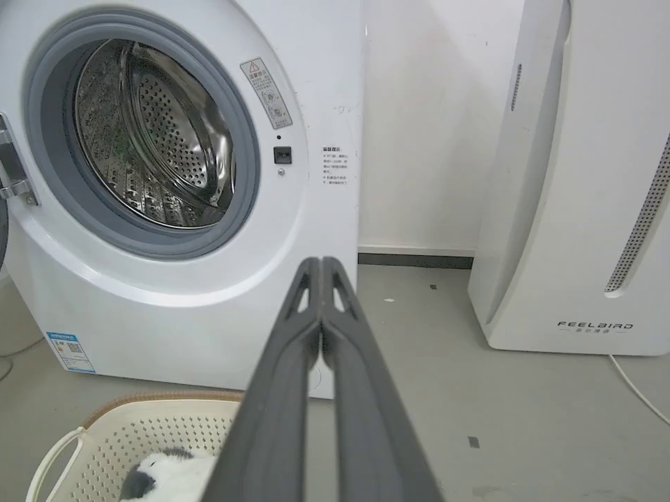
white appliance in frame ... Y
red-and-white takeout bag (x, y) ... Not in frame
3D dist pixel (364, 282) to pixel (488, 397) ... 43.4 cm
